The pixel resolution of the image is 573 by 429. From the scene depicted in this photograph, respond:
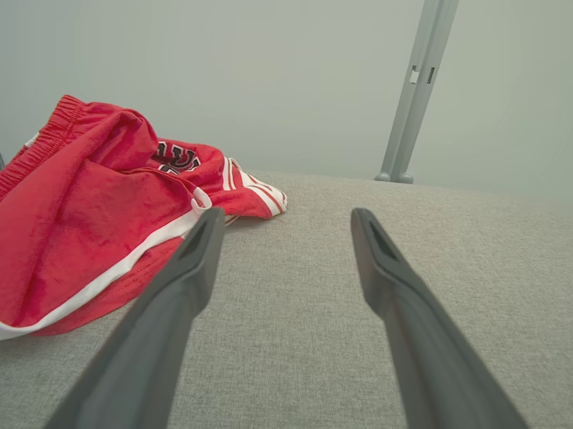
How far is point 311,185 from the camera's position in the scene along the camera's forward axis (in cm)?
41.5

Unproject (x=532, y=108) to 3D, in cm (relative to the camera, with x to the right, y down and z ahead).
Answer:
(56.6, -24.4, 71.4)

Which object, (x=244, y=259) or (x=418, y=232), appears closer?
(x=244, y=259)

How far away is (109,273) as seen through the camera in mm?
215

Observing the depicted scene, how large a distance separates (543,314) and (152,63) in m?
0.69

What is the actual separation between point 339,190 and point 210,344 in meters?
0.27

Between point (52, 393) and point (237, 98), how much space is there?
58.9cm

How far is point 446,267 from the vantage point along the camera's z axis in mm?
300

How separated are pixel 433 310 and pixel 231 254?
0.712 ft

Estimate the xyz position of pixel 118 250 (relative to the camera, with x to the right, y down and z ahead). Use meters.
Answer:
(-0.122, 0.026, 0.226)

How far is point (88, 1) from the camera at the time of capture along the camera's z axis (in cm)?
53.3

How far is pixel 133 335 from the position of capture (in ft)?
0.22

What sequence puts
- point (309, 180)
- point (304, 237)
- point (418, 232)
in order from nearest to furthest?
point (304, 237), point (418, 232), point (309, 180)

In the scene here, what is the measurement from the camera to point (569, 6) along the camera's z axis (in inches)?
24.11

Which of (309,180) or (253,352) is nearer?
(253,352)

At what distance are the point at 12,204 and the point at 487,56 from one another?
82.5 centimetres

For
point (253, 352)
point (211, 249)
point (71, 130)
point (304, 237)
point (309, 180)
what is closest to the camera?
point (211, 249)

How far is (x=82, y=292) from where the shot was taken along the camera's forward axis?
19.9cm

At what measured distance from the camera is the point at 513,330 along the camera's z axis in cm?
24.5

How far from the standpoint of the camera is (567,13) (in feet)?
2.03

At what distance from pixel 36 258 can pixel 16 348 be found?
0.06 metres

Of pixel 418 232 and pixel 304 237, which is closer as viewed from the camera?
pixel 304 237

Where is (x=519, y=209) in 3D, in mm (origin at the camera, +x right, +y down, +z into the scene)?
(305, -6, 417)
